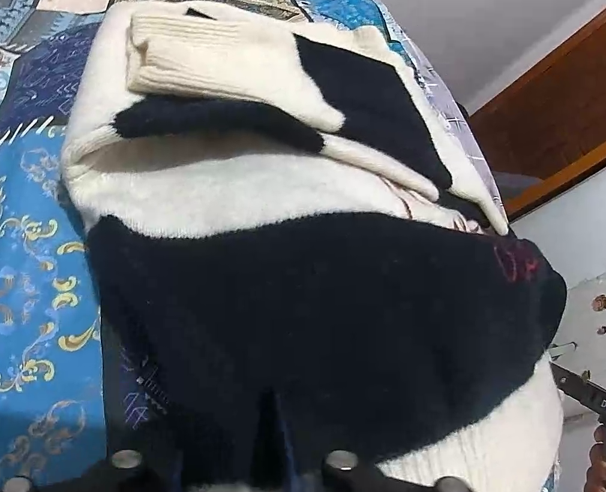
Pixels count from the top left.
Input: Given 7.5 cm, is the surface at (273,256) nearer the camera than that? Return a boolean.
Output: False
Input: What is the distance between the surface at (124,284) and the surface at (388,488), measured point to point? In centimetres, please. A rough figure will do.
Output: Just about 11 cm.
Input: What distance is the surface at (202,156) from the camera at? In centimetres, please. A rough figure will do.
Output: The camera is 17 cm from the surface at (202,156).
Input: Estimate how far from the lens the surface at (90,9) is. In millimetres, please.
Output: I'd say 325 mm.
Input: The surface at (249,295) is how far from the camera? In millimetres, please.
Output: 129 mm or so.
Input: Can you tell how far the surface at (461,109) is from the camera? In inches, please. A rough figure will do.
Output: 90 in, roughly.
